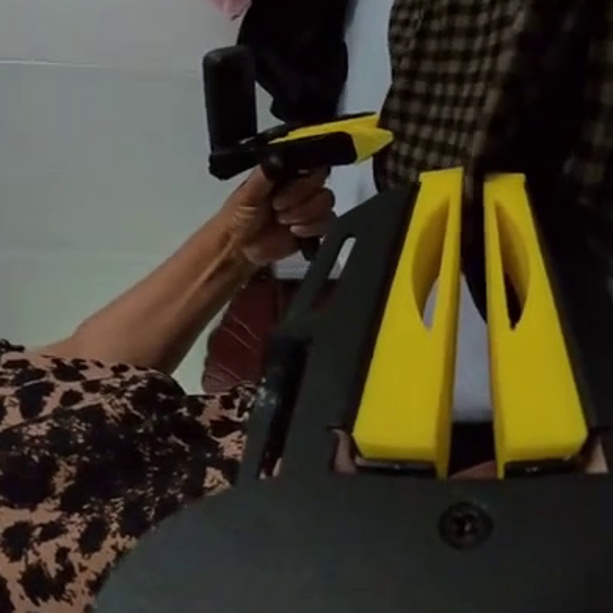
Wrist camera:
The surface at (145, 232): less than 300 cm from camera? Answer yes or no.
Yes.
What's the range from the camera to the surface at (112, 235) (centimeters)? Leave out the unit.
134
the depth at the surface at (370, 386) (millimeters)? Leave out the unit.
75
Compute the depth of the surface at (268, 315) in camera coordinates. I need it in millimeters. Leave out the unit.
1363
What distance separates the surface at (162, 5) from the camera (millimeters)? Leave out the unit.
1000
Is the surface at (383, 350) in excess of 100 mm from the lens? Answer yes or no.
No.
